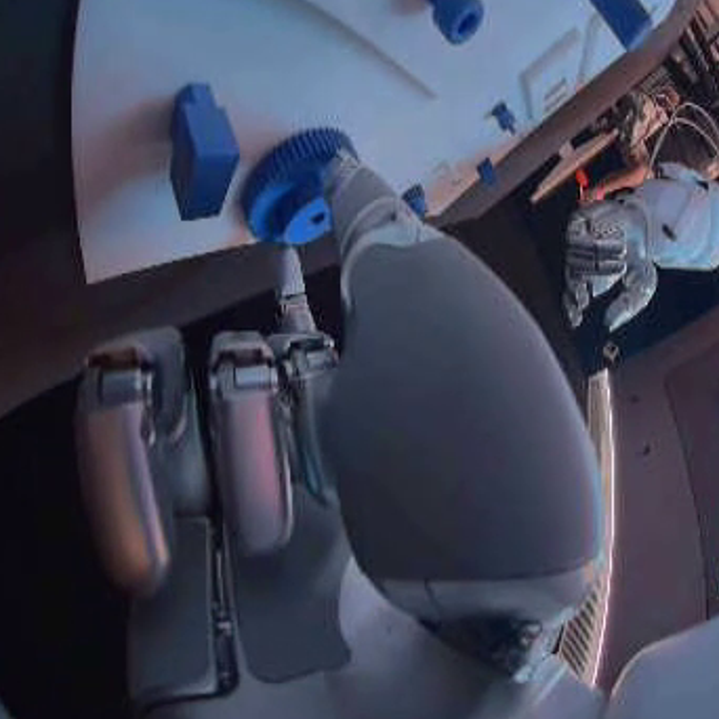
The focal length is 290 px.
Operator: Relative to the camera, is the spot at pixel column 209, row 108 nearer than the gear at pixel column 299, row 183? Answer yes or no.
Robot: Yes.
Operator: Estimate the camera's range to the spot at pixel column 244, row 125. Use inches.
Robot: 3.0 in.
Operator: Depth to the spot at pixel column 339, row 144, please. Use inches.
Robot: 4.1 in.
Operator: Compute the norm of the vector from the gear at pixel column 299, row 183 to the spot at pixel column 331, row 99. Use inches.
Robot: 1.2 in.
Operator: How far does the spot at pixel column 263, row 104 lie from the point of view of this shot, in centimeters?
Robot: 7.4 cm.
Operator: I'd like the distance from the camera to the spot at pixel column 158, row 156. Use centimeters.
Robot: 6.7 cm.
